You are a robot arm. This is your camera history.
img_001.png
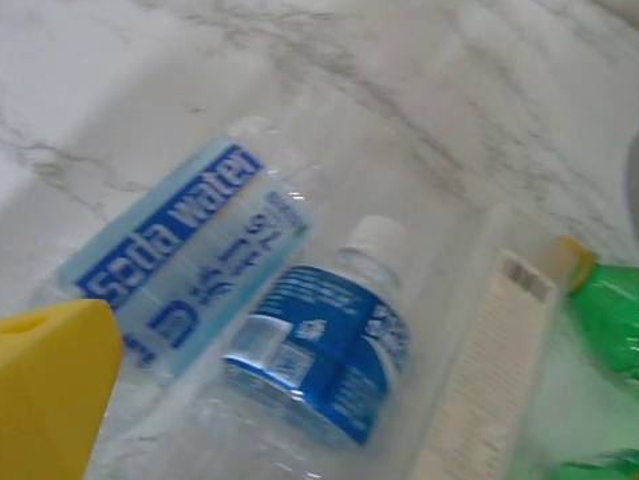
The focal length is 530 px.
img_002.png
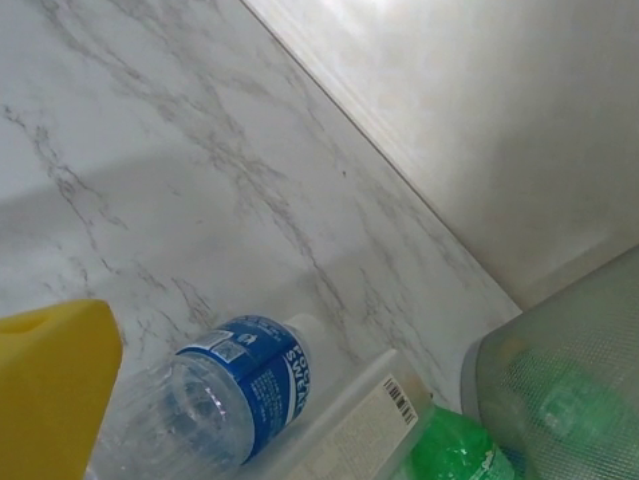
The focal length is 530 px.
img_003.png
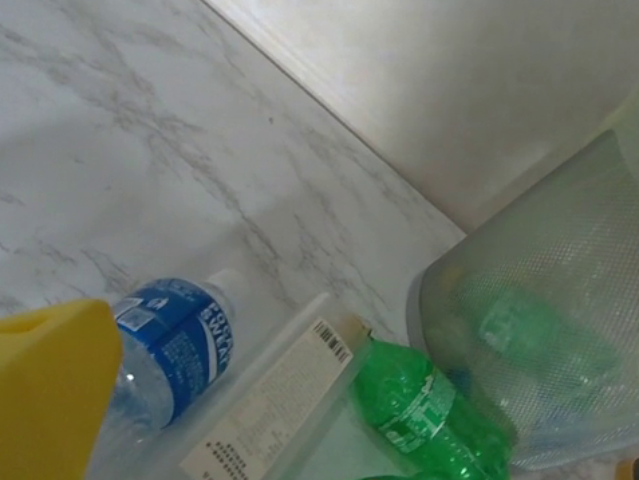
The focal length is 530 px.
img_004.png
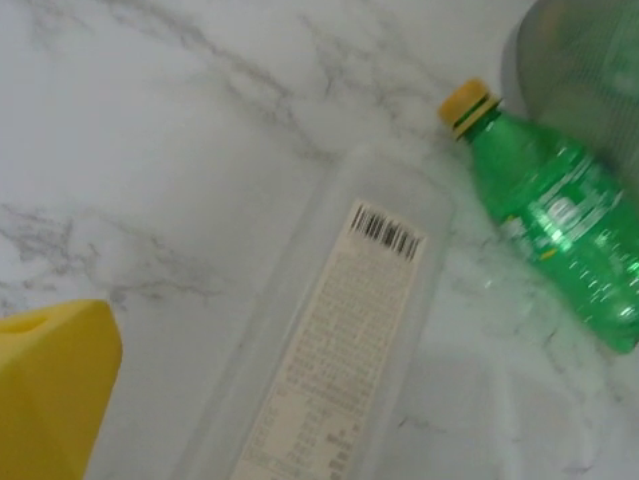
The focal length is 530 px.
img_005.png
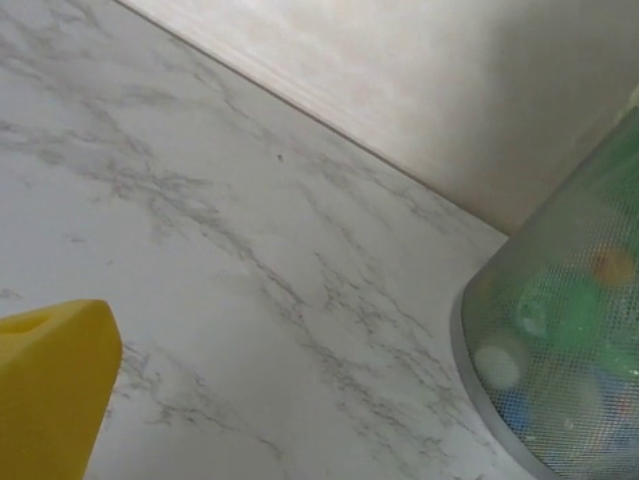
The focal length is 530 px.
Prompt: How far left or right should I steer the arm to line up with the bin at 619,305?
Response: Around 0.151 m to the right.

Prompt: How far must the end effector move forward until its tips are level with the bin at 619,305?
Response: Approximately 0.181 m.

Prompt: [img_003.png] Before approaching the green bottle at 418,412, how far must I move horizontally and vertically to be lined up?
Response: Correction is 0.025 m to the right and 0.244 m down.

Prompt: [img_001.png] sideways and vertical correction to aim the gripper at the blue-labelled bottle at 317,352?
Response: Move 0.023 m to the left and 0.076 m down.

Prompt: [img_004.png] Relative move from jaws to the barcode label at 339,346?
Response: Should be 0.014 m to the left, 0.064 m down and 0.053 m forward.

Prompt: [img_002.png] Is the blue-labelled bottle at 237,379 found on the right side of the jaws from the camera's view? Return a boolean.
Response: false

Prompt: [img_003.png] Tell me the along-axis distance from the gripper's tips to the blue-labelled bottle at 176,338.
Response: Looks like 0.104 m.

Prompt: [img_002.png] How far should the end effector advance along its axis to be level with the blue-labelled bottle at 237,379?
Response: 0.093 m.

